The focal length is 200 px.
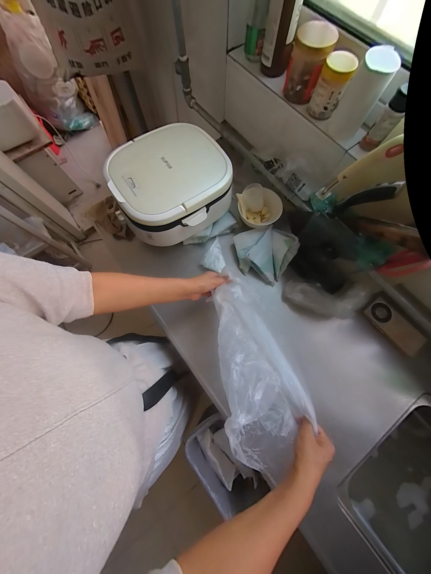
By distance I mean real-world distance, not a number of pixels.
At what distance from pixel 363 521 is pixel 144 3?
1.66 meters

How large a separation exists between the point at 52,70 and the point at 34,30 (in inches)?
7.93

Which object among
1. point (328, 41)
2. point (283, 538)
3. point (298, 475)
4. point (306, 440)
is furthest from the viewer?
point (328, 41)

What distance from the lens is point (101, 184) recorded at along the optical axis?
168.3 cm

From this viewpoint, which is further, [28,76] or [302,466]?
[28,76]

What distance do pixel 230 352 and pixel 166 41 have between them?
1.06 m

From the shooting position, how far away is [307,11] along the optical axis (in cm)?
42.9

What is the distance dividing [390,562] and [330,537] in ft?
0.64

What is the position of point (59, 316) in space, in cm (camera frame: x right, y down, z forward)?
(-22.9, 4.3, 29.1)

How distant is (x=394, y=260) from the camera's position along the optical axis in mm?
399

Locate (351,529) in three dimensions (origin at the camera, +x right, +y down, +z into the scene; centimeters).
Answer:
(31.2, 55.6, 45.2)

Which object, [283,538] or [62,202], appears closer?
[283,538]

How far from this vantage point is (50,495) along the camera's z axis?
0.486 ft

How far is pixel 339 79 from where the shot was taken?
16.29 inches

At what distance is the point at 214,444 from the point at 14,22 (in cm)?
267.1

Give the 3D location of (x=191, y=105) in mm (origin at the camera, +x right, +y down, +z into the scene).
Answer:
(-84, -621, 676)

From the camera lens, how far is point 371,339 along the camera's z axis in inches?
23.74

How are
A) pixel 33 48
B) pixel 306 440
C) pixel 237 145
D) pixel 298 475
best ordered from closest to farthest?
pixel 298 475, pixel 306 440, pixel 237 145, pixel 33 48

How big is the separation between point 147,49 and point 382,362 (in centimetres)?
132.8

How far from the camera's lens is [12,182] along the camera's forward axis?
1.03 metres

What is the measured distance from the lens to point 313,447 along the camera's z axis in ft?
1.15

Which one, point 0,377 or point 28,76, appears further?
point 28,76

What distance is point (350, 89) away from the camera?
1.322ft
